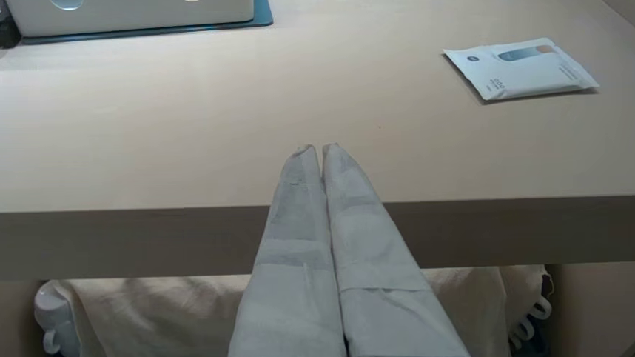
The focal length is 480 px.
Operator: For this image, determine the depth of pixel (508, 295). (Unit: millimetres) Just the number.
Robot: 707
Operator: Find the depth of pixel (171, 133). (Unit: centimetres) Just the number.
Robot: 42.7
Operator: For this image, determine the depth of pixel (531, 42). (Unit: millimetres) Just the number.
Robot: 555
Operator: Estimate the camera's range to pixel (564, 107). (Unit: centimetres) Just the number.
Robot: 47.8
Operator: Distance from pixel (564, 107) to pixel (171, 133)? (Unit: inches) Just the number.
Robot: 14.6
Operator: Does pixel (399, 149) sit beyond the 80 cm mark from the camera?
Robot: No
